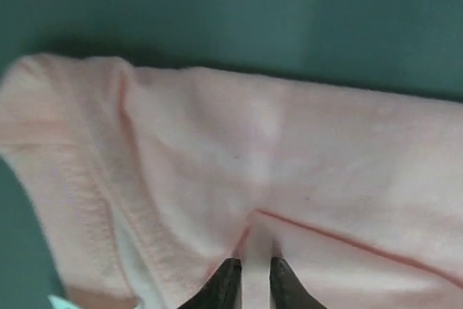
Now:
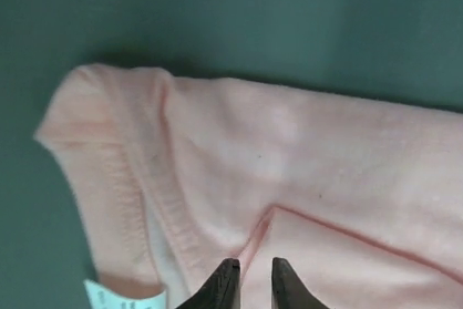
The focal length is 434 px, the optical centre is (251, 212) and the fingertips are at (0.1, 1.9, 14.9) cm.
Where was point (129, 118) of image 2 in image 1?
[83, 116]
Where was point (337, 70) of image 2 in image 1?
[323, 56]
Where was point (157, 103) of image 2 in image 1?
[116, 98]
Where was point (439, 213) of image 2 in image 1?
[438, 214]
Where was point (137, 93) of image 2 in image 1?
[91, 87]
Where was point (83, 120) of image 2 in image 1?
[32, 118]
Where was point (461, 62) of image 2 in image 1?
out of view
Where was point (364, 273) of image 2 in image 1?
[358, 280]
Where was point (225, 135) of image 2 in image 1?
[197, 133]
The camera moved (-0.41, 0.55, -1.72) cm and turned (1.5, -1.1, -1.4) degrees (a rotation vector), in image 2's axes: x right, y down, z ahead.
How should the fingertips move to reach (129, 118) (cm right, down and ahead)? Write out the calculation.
Match in image 1: (83, 116)
Lens distortion: small
Without the rotation = (83, 116) rotated by (-1.5, 1.1, 1.4) degrees = (96, 125)
Shift in x = 96 - 129 = -33 px
Pixels from centre = 96 - 251 = -155 px
Depth = (focal length * move right - pixels from centre * move ahead) / shift = (434 * (-0.41) - (-155) * (-1.72)) / (-33) = (-177.94 - 266.6) / (-33) = -444.54 / (-33) = 13.5 cm
Right of the camera = (x - centre x) * depth / focal length = (129 - 251) * 13.5 / 434 = -3.8 cm
Down from the camera = (y - centre y) * depth / focal length = (118 - 212) * 13.5 / 434 = -2.9 cm
From the fingertips = (right, down, depth) - fingertips = (-3.8, -2.9, 13.5) - (0.1, 1.9, 14.9) = (-3.9, -4.8, -1.4) cm
If I closed now, would that point be between the fingertips? no
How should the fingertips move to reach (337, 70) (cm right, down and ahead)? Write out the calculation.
Match in image 1: (323, 56)
Lens distortion: small
Without the rotation = (323, 56) rotated by (-1.5, 1.1, 1.4) degrees = (335, 70)
Shift in x = 335 - 337 = -2 px, too small to triangulate
Estimated depth: about 13.9 cm
Right of the camera = (x - centre x) * depth / focal length = (337 - 251) * 13.9 / 434 = 2.8 cm
Down from the camera = (y - centre y) * depth / focal length = (70 - 212) * 13.9 / 434 = -4.5 cm
From the fingertips = (right, down, depth) - fingertips = (2.8, -4.5, 13.9) - (0.1, 1.9, 14.9) = (2.7, -6.4, -1.0) cm
If I closed now, would that point be between the fingertips? no
